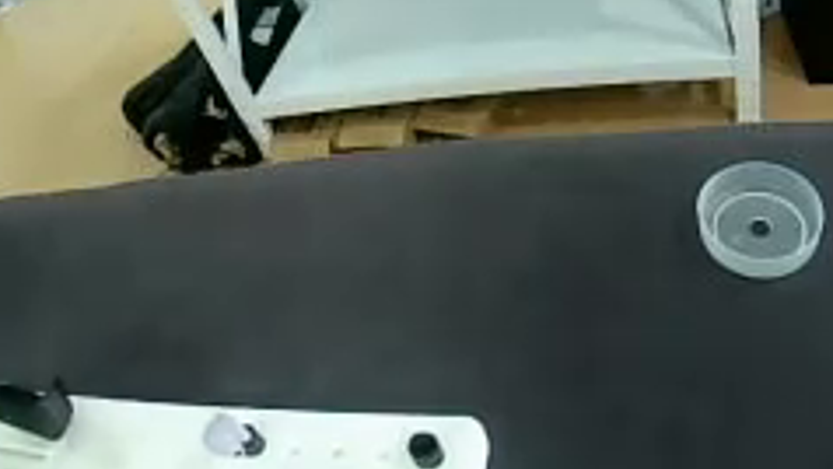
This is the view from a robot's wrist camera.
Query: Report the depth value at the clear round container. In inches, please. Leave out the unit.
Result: 11.7
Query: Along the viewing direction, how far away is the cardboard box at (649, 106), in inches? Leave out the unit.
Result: 56.8
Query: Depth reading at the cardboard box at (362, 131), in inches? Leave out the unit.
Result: 66.0
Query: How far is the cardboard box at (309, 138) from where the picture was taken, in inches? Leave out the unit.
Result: 68.6
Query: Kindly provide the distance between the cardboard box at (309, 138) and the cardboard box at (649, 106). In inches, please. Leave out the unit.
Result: 31.1
